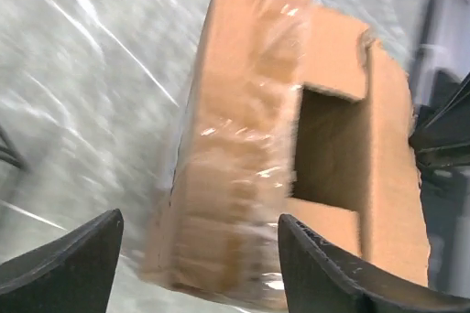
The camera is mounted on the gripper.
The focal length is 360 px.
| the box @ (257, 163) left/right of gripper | Right. |
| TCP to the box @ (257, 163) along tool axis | 3 centimeters. |
